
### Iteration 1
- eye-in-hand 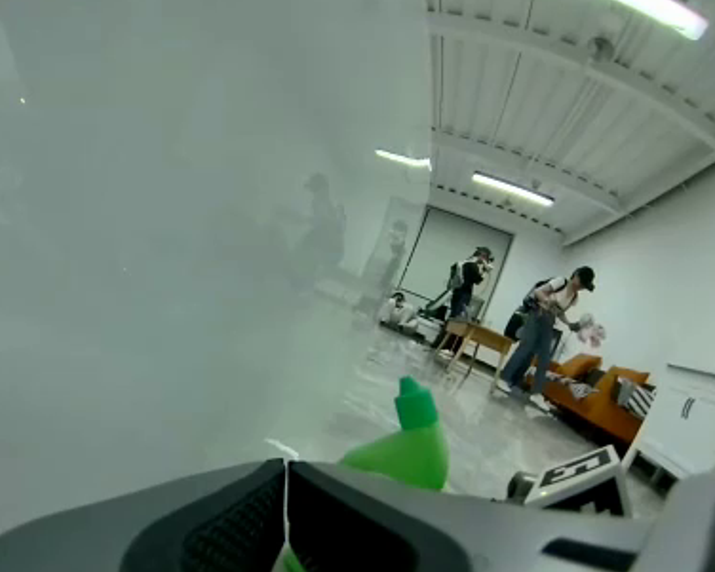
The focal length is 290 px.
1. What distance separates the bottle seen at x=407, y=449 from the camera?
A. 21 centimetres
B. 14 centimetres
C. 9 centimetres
A
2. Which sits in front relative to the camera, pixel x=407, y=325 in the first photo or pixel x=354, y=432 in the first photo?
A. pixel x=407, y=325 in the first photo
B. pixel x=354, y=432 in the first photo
B

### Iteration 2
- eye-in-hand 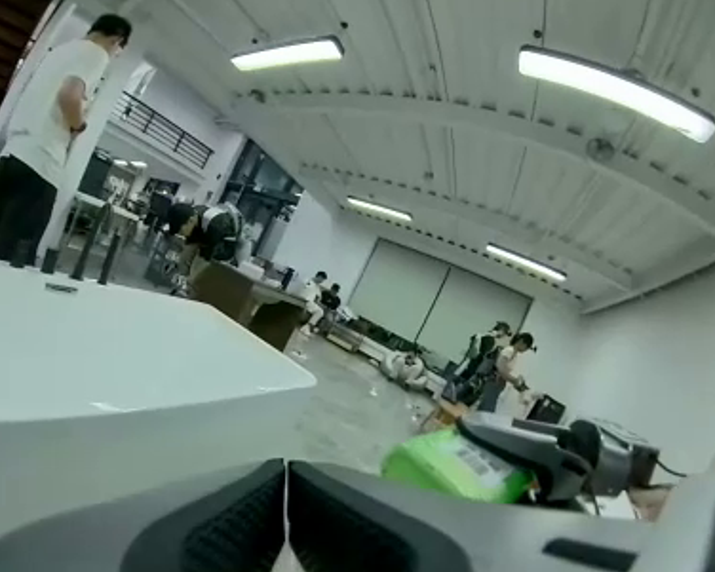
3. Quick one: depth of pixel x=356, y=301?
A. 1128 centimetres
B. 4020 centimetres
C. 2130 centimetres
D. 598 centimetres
D
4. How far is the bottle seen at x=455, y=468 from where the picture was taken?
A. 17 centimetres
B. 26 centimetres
A
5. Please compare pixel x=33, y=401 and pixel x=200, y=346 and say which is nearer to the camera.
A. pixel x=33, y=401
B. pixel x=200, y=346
A
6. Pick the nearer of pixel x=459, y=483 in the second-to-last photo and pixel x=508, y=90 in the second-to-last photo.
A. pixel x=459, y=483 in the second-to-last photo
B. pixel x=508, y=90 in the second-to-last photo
A
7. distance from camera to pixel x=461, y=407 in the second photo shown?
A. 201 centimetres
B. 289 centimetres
B
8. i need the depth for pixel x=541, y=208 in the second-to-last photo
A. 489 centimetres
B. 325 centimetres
A
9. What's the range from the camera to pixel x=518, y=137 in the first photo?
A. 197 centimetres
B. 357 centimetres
B
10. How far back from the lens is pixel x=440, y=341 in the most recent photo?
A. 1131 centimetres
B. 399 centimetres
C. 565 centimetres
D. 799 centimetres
C
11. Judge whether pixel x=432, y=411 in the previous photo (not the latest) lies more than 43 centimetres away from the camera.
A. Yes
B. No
B
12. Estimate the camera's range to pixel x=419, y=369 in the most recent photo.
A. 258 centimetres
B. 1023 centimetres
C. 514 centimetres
C
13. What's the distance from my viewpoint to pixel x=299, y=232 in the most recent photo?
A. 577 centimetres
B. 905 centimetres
A
